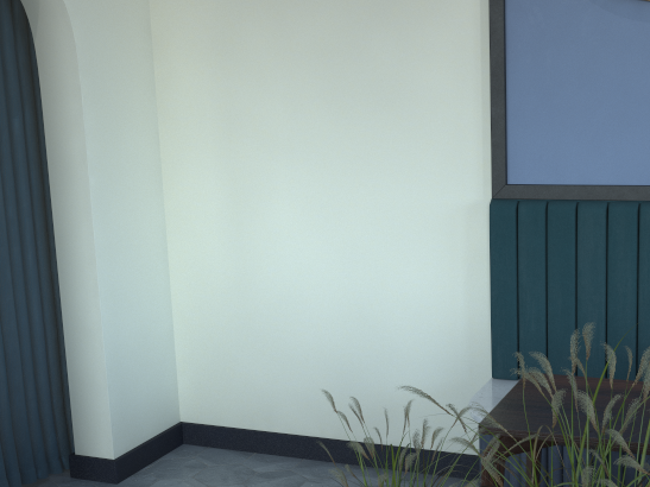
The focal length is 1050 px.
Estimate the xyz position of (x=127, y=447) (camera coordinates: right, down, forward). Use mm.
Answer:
(-835, 864, 4483)

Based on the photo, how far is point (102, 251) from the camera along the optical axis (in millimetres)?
4298

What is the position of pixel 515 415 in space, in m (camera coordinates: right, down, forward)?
(0.50, 0.45, 2.72)

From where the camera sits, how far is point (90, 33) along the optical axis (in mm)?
4195

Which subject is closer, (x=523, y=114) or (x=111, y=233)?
(x=523, y=114)

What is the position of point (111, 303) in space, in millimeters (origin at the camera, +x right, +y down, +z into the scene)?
(-875, 247, 4355)

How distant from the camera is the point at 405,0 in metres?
4.05

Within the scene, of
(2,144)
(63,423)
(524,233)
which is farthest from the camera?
(63,423)

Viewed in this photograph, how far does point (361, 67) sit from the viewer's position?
13.7 feet

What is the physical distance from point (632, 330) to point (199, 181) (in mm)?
1932

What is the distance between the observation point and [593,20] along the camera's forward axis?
3.76 meters

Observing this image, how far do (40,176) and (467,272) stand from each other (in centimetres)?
178

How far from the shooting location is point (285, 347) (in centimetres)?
453

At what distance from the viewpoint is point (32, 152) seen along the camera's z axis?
14.2ft

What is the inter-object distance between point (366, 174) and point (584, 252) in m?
0.94

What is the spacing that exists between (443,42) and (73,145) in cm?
151

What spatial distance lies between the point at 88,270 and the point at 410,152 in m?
1.38

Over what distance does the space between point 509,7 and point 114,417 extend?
2.28 metres

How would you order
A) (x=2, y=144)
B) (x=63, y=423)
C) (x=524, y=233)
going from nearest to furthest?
(x=524, y=233) → (x=2, y=144) → (x=63, y=423)

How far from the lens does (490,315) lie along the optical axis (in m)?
4.11

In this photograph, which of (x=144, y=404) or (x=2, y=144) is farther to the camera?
(x=144, y=404)

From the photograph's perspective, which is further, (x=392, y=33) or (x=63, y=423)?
(x=63, y=423)

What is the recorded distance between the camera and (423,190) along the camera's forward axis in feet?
13.6
